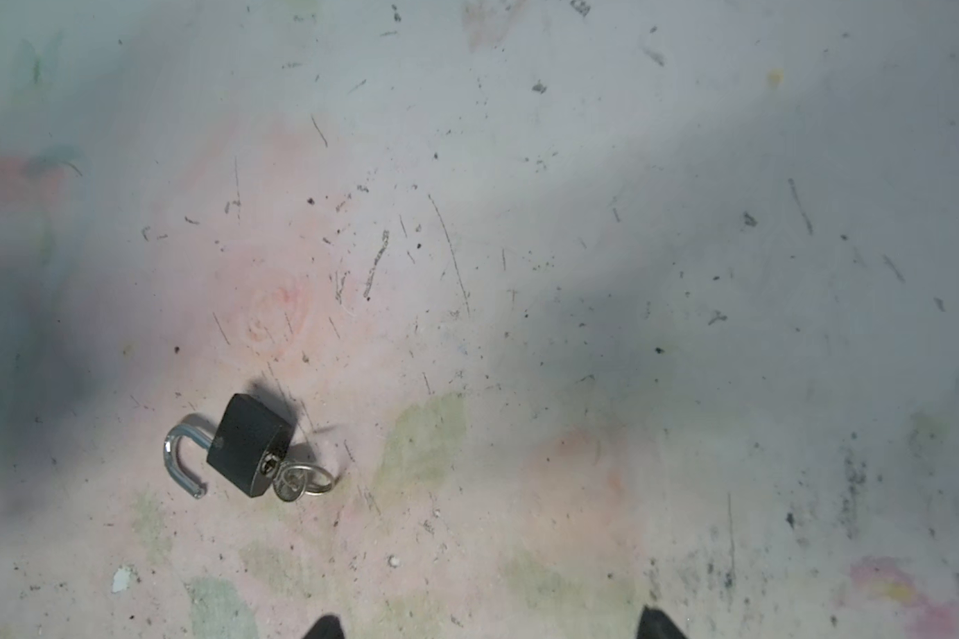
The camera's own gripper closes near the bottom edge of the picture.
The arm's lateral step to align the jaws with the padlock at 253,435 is 9.3 cm to the left.
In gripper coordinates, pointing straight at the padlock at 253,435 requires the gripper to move down.
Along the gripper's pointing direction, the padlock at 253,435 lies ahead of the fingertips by 10.1 cm.
